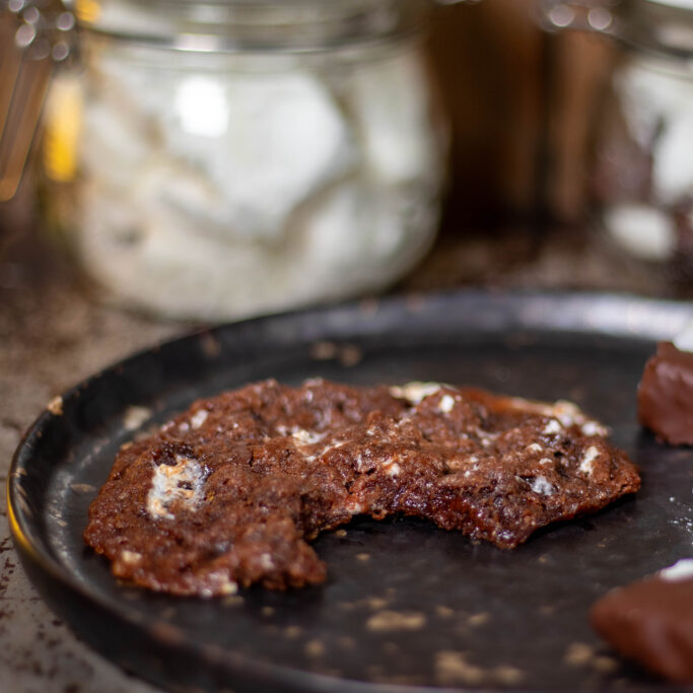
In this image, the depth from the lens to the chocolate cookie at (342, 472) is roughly 0.329 m.
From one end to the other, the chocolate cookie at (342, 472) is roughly 0.103 m.
